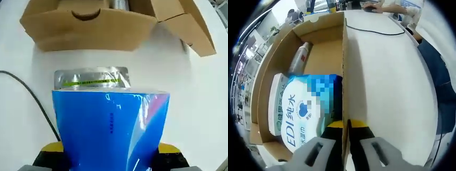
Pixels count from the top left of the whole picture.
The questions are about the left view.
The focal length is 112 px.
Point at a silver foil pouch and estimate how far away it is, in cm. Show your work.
Position in the image: (91, 78)
Edges: (53, 79), (129, 76)
Span in the image = √((129 − 53)² + (79 − 76)²) = 76 px
True span ≈ 11.5 cm
Depth = focal length × true span / span in the image = 112 × 11.5 / 76 = 16.9 cm
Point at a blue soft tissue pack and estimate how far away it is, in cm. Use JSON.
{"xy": [109, 142], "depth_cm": 6.8}
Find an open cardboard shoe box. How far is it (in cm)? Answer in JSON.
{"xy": [88, 25], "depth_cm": 10.1}
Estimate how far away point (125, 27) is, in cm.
10.6
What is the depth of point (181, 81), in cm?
18.6
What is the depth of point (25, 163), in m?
0.144
